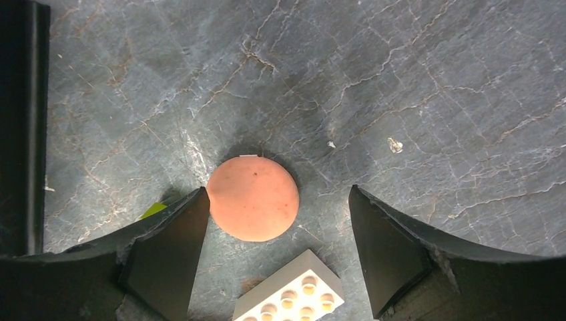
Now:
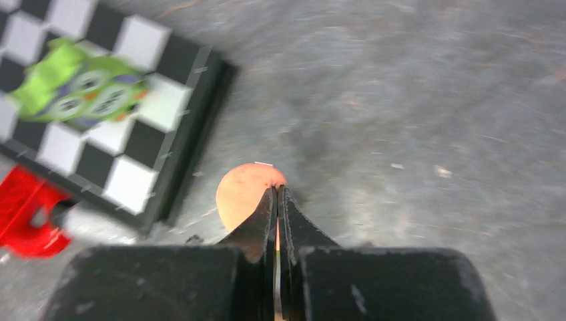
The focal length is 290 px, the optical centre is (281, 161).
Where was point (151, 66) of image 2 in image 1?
out of view
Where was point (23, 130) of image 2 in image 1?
out of view
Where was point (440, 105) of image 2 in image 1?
[392, 44]
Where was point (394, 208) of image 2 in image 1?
[335, 202]
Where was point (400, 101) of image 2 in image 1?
[330, 43]
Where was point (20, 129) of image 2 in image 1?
out of view
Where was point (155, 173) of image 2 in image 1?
out of view
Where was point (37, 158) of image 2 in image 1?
out of view
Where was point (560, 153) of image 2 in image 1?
[557, 101]
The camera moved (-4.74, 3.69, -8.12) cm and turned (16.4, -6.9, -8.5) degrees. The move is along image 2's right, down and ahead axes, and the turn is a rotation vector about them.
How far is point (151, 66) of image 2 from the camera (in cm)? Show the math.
Match in image 1: out of view, so can't triangulate
Depth ≈ 22.5 cm
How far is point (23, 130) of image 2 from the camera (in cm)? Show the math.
Match in image 1: out of view, so can't triangulate
Depth ≈ 24.9 cm
